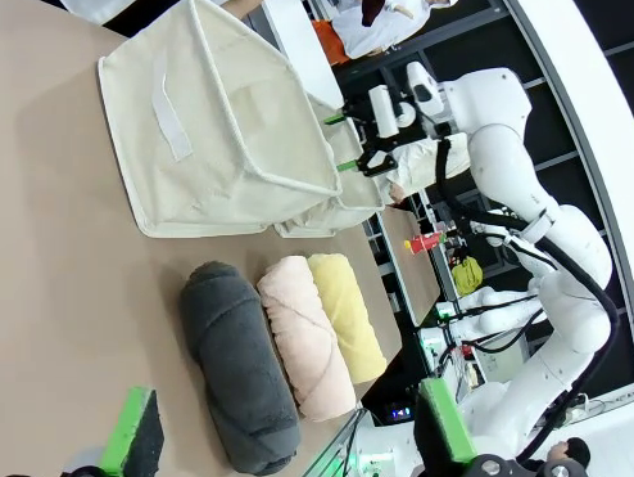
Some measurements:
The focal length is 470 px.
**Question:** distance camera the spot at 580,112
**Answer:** Approximately 155.6 inches.

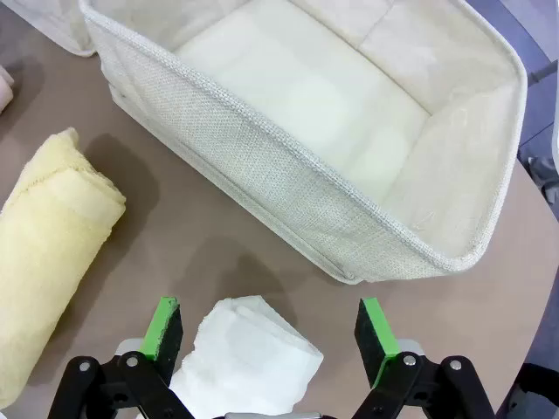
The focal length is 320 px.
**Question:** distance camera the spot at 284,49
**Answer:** Approximately 10.7 inches.

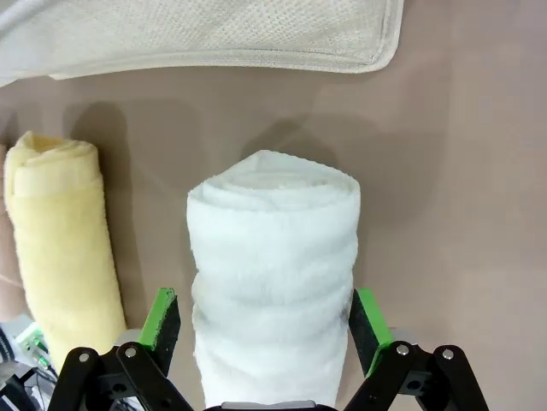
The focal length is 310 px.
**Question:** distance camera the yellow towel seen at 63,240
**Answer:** Approximately 6.8 inches.

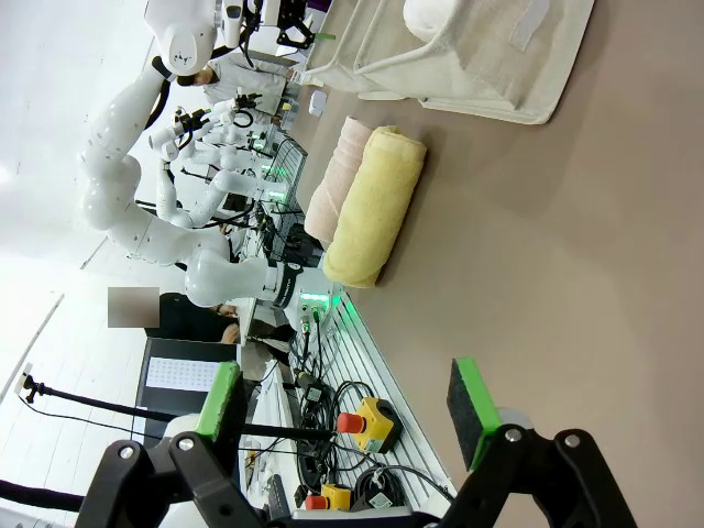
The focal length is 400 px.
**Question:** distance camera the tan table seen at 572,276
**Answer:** Approximately 10.6 inches.

